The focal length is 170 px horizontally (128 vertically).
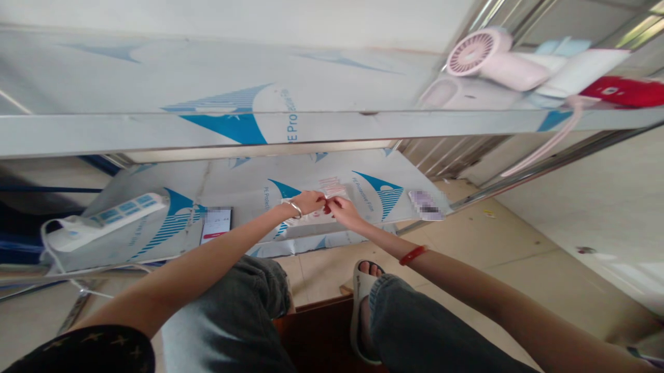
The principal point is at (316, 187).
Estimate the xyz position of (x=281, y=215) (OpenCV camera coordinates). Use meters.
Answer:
(-0.063, 0.066, 0.295)

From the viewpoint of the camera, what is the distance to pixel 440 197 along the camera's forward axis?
2.004ft

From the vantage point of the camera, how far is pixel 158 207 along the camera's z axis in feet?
1.667

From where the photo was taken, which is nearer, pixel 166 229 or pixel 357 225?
pixel 357 225

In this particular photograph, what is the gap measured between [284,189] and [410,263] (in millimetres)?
474

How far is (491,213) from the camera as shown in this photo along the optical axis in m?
1.178

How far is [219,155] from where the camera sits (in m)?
0.711

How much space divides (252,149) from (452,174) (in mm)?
1701

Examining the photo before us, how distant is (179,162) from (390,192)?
860mm

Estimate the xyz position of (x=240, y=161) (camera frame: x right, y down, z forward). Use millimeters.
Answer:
(-327, -146, 704)

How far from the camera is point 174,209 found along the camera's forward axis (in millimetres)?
522

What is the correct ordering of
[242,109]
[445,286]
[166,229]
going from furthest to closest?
[166,229], [445,286], [242,109]

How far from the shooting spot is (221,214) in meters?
0.523

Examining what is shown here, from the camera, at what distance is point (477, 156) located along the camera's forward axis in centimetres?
126.0

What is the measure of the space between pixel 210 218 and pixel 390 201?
605 millimetres

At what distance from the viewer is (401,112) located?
0.141 meters

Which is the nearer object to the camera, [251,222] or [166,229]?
[251,222]

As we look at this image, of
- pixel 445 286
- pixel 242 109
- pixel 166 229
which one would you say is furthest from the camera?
pixel 166 229

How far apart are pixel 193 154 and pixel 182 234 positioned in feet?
1.478

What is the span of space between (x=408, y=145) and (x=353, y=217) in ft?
2.474

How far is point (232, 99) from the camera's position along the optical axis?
13.1 centimetres

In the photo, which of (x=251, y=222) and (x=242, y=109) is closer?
(x=242, y=109)

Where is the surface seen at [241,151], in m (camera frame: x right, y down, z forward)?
(-0.338, -0.213, 0.740)
